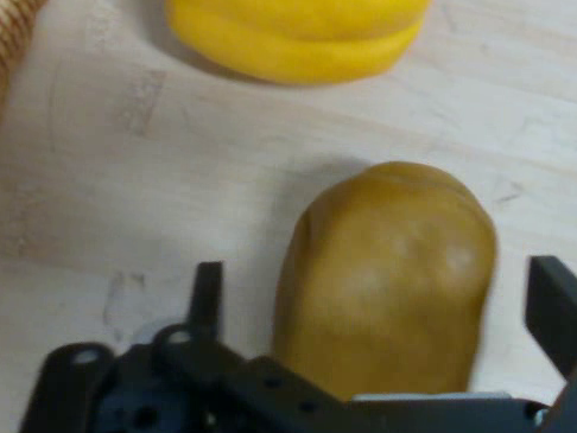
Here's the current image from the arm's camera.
the surface at (227, 215) camera range = 230 mm
the surface at (106, 82) distance from viewpoint = 234 mm
the surface at (177, 152) z distance from camera = 232 mm
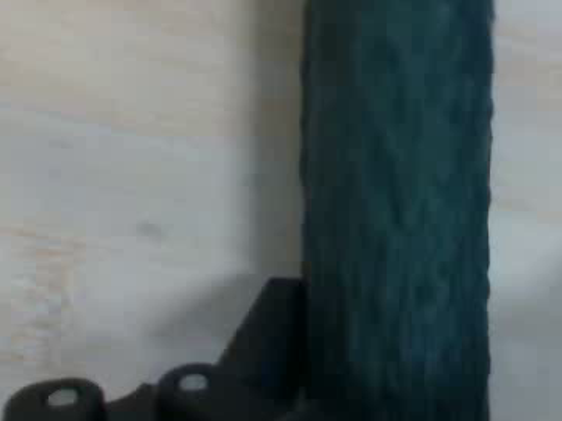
the surface at (479, 60) camera range = 168 mm
the surface at (122, 194) distance from viewpoint = 185 mm
the surface at (371, 110) z distance from camera = 161 mm
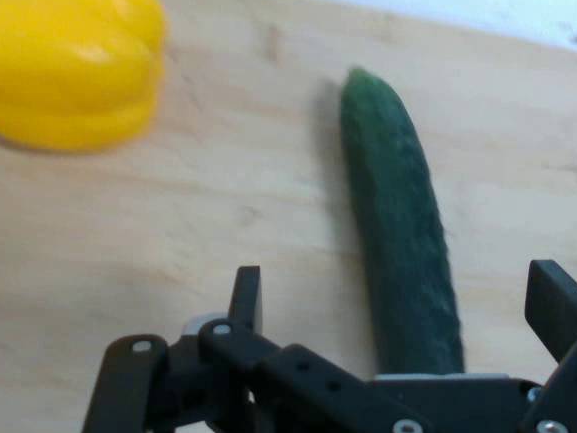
the surface at (97, 397) camera range = 112 mm
the surface at (268, 211) distance from viewpoint = 290 mm
the surface at (463, 408) z distance from camera = 108 mm
